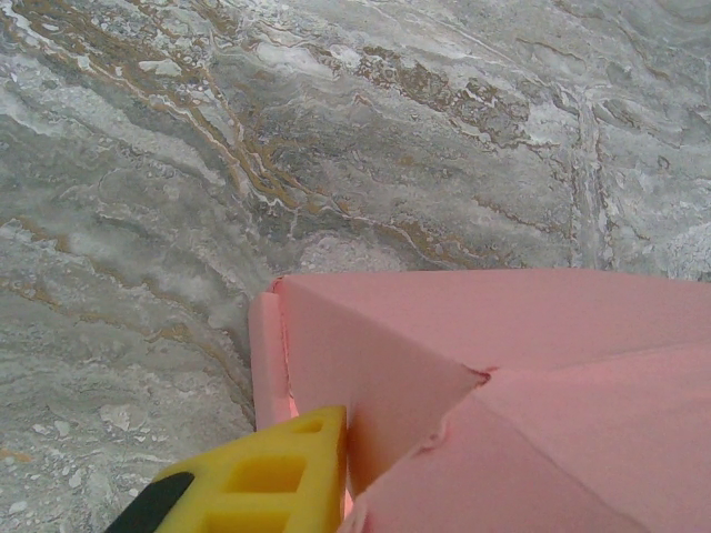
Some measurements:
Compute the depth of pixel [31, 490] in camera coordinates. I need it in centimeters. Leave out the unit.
13.6

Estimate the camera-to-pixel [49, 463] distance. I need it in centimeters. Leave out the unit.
13.9

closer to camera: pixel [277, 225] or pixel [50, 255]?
pixel [50, 255]

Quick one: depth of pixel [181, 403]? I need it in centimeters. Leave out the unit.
15.9

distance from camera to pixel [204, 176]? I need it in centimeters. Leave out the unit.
18.4

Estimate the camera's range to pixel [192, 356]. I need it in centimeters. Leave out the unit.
16.4

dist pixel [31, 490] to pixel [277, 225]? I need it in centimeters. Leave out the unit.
12.4

